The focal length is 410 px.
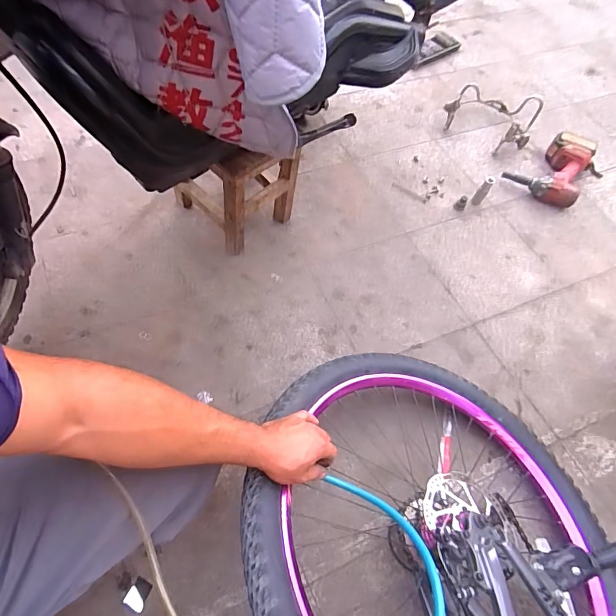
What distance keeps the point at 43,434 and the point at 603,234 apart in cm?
141.4

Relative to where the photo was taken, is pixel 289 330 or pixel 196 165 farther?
pixel 289 330

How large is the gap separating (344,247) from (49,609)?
0.934 meters

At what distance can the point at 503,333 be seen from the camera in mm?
1013

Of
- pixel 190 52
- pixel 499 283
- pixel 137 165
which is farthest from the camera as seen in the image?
pixel 499 283

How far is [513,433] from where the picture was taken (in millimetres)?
829

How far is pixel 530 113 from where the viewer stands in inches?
57.07

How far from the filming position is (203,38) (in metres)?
0.545

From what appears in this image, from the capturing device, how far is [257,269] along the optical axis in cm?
101.4

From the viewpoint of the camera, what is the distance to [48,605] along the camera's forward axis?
0.396m

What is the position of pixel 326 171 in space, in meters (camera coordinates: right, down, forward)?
(0.047, -0.397, 1.241)

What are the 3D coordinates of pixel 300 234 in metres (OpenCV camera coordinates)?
(-0.027, -0.192, 1.102)

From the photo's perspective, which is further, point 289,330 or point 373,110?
point 373,110

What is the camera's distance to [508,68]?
5.558 ft

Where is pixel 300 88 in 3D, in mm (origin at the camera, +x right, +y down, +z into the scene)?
(-10, -213, 414)

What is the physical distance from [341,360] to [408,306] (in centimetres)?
32.6

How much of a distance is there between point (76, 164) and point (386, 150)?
0.930 metres

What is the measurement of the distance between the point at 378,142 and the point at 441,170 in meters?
0.215

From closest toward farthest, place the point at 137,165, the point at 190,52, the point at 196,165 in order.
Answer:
the point at 190,52 < the point at 137,165 < the point at 196,165

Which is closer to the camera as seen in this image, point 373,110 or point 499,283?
point 499,283

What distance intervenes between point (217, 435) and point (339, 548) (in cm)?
42.7

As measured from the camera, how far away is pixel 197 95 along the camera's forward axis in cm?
58.8

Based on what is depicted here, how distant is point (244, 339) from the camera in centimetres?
90.8
